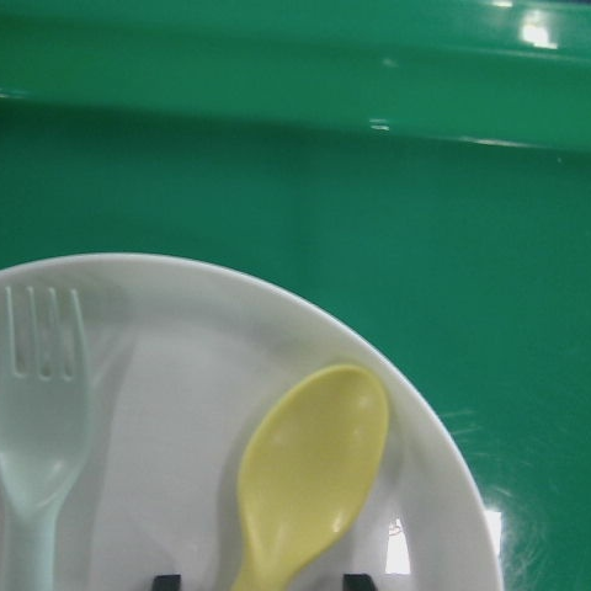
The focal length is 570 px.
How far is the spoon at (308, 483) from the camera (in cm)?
14.1
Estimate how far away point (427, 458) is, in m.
0.142
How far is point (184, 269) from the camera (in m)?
0.136
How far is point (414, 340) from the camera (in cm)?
15.8
